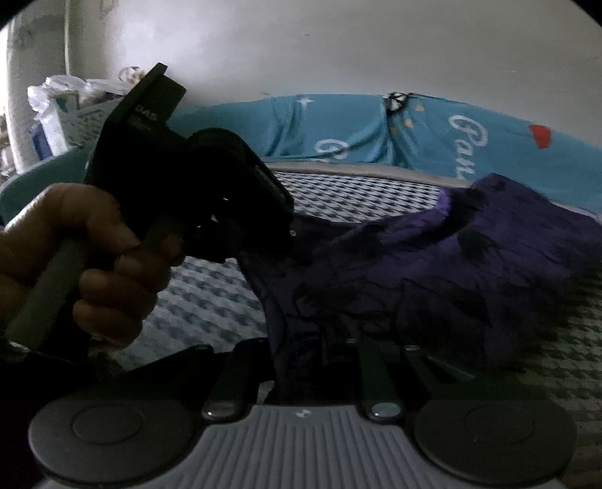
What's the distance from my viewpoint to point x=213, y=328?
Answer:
9.2in
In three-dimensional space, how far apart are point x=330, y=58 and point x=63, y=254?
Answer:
27.7in
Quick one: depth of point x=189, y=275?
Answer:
12.1in
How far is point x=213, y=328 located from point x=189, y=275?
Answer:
3.9in
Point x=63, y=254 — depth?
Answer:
4.0in
